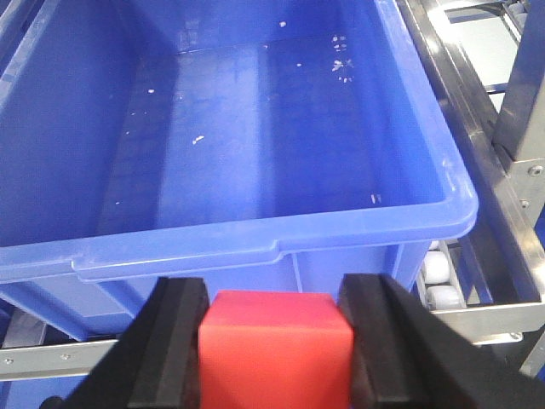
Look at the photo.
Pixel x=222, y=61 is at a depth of 64 cm.
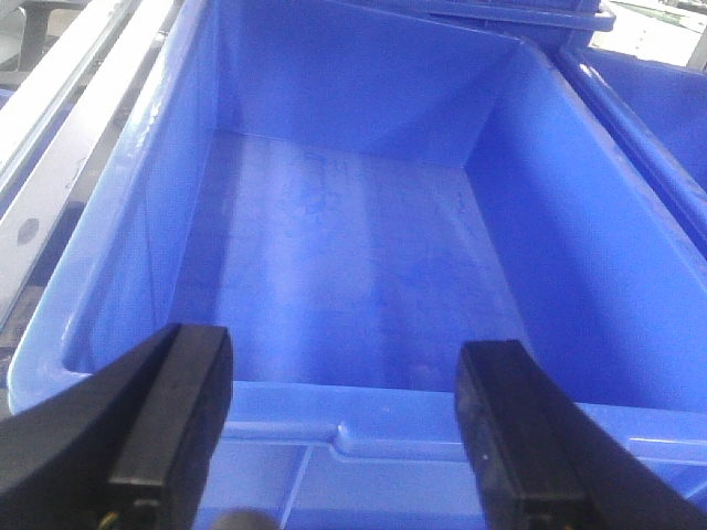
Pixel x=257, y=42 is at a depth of 58 cm.
